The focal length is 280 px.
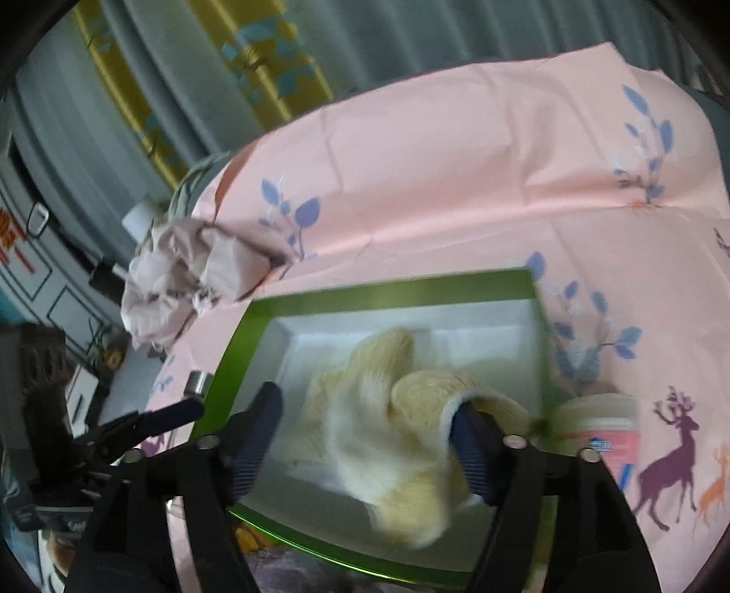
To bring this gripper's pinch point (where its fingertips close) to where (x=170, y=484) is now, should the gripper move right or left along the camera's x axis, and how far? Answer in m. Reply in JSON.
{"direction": "left", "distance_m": 0.058}

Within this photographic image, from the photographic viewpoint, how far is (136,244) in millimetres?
1043

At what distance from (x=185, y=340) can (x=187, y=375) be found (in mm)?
88

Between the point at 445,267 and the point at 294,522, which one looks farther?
the point at 445,267

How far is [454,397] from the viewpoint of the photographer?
105 mm

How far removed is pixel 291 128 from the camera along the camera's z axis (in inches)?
14.55

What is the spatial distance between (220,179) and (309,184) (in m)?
0.173

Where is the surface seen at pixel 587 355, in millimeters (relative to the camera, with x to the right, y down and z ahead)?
(184, 35, 174)

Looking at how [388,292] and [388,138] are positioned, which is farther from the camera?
[388,138]

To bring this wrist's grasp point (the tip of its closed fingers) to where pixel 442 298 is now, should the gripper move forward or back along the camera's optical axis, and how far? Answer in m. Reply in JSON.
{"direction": "forward", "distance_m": 0.090}

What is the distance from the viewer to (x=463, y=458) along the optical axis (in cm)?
8.5

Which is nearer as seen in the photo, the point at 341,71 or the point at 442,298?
the point at 442,298

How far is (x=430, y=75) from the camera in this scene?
0.286m

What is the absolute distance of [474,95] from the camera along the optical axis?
0.865 feet

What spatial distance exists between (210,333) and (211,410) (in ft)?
0.698

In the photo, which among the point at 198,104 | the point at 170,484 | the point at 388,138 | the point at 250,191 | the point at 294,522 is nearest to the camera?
the point at 170,484

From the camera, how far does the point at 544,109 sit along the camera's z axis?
23.7 cm

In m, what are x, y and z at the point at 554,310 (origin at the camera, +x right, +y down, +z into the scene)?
(0.174, -0.002, 0.213)

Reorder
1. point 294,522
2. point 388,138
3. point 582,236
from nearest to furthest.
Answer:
1. point 294,522
2. point 582,236
3. point 388,138

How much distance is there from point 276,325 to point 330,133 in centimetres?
27.8

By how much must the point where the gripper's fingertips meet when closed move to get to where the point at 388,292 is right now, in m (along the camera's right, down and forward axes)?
(0.020, -0.053, 0.100)

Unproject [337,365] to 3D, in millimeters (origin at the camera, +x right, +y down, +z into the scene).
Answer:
(-24, 52, 275)

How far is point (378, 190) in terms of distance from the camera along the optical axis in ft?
1.191

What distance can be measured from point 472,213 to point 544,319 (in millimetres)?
260

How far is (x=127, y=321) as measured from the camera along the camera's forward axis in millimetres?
392

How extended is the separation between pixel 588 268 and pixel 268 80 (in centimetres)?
83.3

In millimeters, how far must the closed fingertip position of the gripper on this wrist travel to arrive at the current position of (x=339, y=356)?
155
